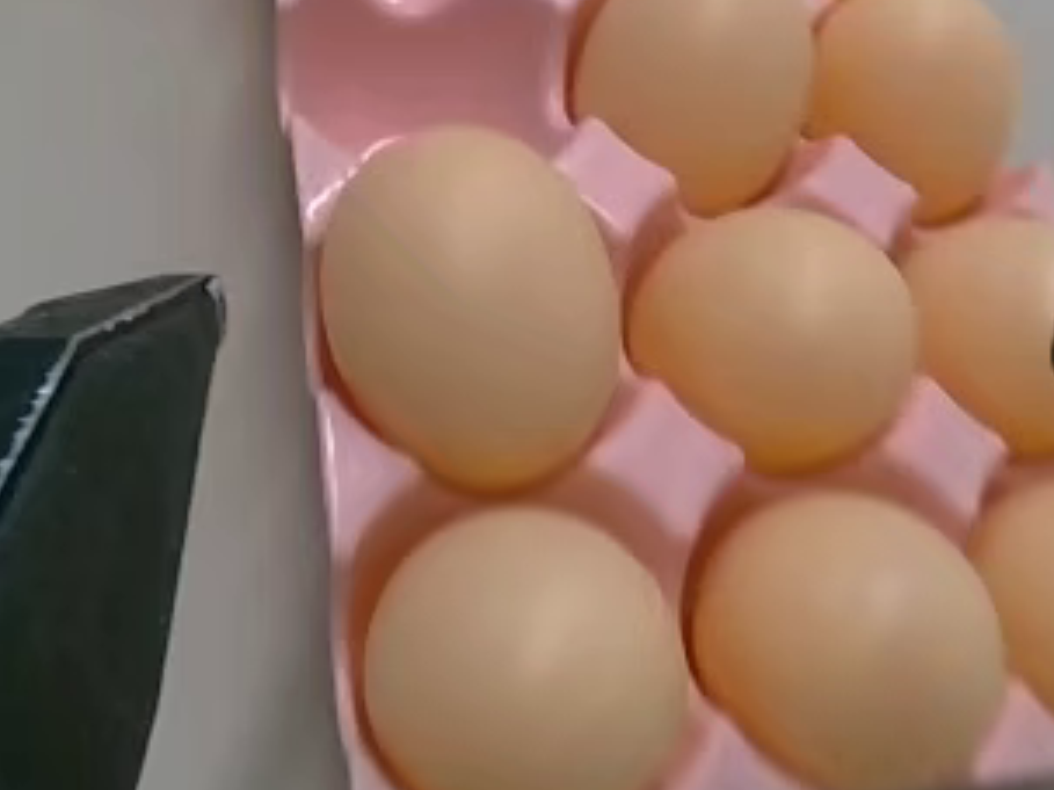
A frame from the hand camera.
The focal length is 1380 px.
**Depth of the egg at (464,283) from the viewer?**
0.172 m

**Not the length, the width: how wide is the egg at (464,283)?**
0.039 m

